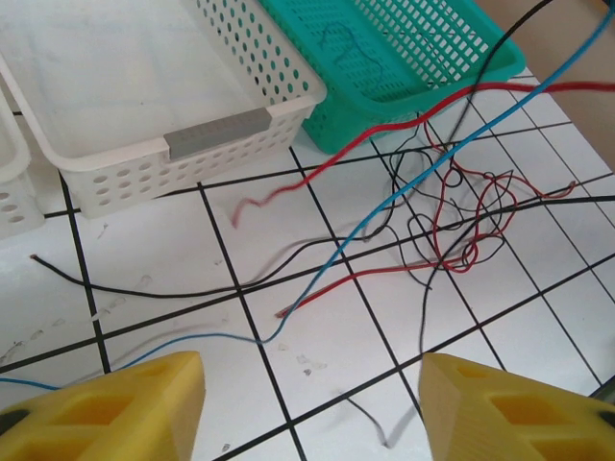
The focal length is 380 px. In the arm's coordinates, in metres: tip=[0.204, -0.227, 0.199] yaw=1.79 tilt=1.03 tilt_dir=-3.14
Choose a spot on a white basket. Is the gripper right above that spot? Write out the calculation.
White basket: pixel (144, 105)
Going straight down, the gripper lands at: (211, 423)
Gap right in the image ≈ -0.095 m
Gap up in the image ≈ 0.258 m
Image right, in the arm's axes = (cos(yaw), sin(yaw)) = (cos(1.79), sin(1.79)) = (-0.217, 0.976)
Image up, in the arm's axes = (-sin(yaw), cos(yaw)) = (-0.976, -0.217)
Move = gap right * image right + gap up * image up = -0.095 * (-0.217, 0.976) + 0.258 * (-0.976, -0.217) = (-0.231, -0.149) m
New position = tip + move = (0.204, -0.227) + (-0.231, -0.149) = (-0.027, -0.376) m
Distance to move = sqrt((-0.231)^2 + (-0.149)^2) = 0.275 m
Lined up (within 0.02 m)? 0.275 >= 0.02, so no
